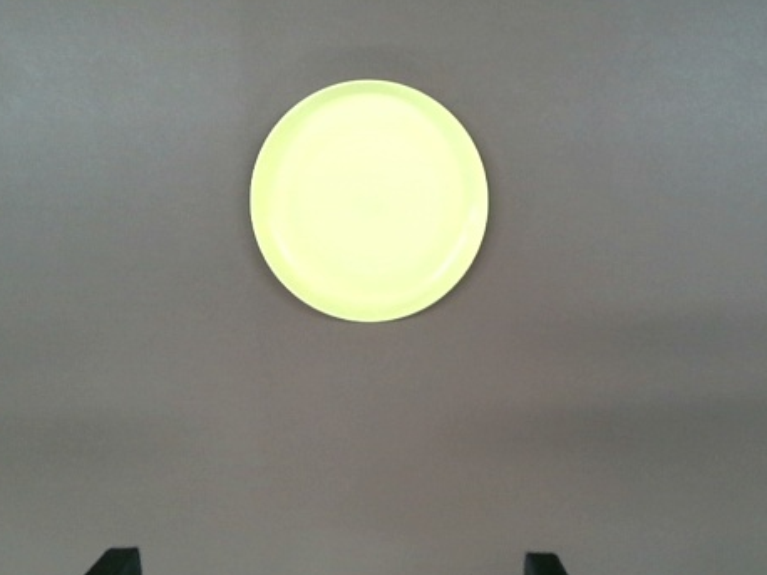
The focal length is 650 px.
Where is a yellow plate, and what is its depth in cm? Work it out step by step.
Location: (369, 178)
Endpoints: (369, 81), (369, 321)
Apparent span = 321 - 81 = 240 px
True span ≈ 18.6 cm
Depth = focal length · true span / apparent span = 650 · 18.6 / 240 = 50.4 cm
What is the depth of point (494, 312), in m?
0.541
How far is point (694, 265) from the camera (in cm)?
53.0
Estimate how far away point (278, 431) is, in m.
0.566
